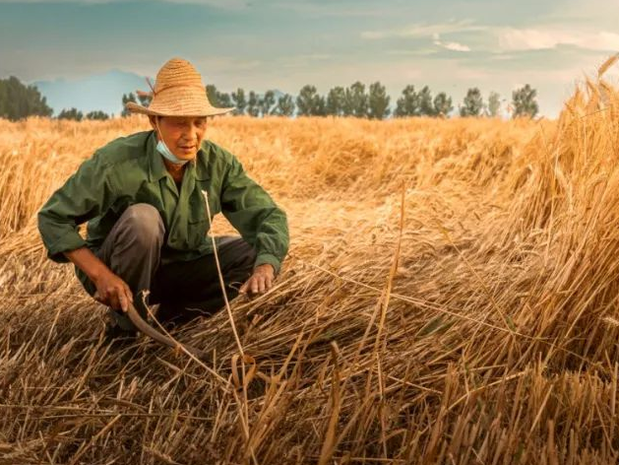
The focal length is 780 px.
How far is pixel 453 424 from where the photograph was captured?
1.94m

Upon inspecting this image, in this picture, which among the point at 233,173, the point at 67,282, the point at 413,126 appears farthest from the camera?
the point at 413,126

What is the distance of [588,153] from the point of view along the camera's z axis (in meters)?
3.07

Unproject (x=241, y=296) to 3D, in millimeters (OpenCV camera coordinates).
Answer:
(-265, 247, 3020)

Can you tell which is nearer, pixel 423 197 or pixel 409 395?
pixel 409 395

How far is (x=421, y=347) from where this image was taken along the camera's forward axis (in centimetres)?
239

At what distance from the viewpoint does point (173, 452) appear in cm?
190

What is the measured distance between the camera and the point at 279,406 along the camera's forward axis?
170 cm

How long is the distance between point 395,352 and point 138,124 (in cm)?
871

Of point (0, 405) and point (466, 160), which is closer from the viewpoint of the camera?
point (0, 405)

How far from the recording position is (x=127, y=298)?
237 cm

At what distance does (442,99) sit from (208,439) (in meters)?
40.7

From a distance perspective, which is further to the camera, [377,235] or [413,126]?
[413,126]

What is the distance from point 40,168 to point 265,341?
2737 mm

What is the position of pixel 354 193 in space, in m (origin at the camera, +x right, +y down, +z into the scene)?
(0.40, -0.35, 6.97)

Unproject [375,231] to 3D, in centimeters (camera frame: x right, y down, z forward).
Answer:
(31, -1, 373)

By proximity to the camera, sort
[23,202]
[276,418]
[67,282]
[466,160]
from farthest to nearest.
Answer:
1. [466,160]
2. [23,202]
3. [67,282]
4. [276,418]

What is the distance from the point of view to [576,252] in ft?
7.79

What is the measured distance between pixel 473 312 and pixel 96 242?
1349 millimetres

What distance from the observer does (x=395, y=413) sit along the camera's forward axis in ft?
6.54

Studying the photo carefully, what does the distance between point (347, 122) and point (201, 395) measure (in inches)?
341

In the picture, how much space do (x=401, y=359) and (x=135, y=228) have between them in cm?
95

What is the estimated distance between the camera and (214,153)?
2.71 meters
